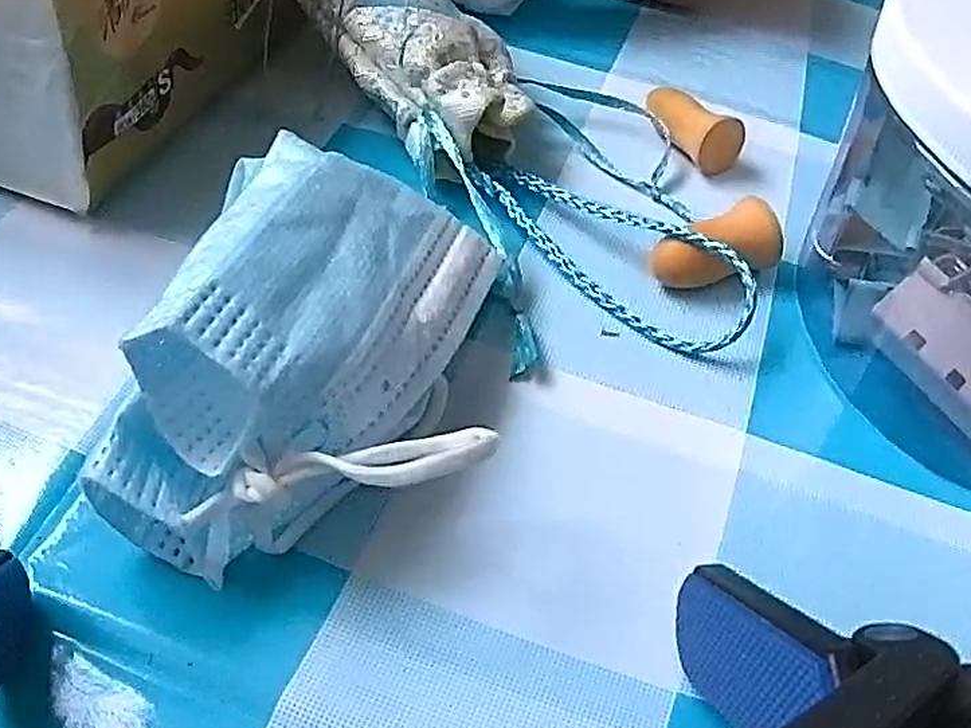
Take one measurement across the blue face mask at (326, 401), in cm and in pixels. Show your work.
Actual span ≈ 4.7 cm
Opposite edges: (165, 293), (437, 476)
Span in the image = sqrt((437 - 165)^2 + (476 - 293)^2) = 328 px
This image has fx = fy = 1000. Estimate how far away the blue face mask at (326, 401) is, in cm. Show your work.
Depth = focal length * actual span / span in the image = 1000 * 4.7 / 328 = 14.3 cm
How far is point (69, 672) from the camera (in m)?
0.143
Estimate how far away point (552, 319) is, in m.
0.199
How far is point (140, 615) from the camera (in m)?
0.151
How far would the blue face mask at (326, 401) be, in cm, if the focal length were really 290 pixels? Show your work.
Depth = focal length * actual span / span in the image = 290 * 4.7 / 328 = 4.2 cm
